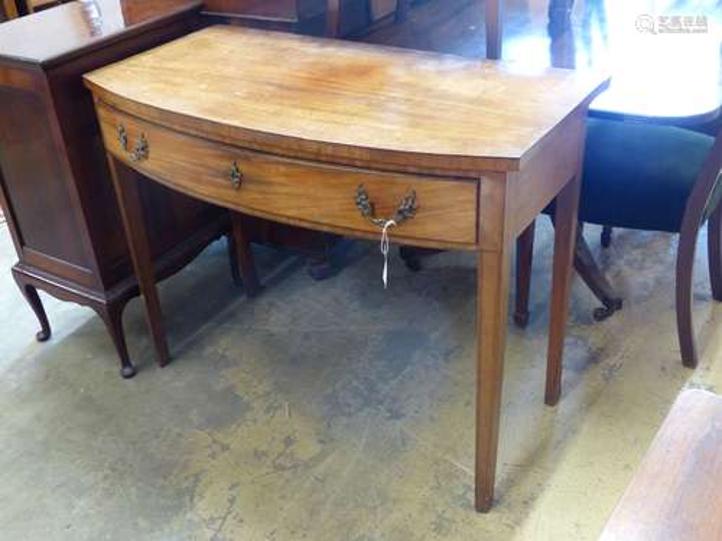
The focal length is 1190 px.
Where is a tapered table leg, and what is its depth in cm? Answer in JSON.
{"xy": [490, 329], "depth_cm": 239.9}
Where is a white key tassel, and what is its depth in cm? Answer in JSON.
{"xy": [386, 250], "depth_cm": 238.3}
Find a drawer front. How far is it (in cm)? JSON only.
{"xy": [295, 185], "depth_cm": 239.4}
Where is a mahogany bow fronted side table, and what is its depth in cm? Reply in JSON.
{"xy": [358, 160], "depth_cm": 227.8}
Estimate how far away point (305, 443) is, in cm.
288.6
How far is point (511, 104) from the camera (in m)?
2.38
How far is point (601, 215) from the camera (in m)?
2.96
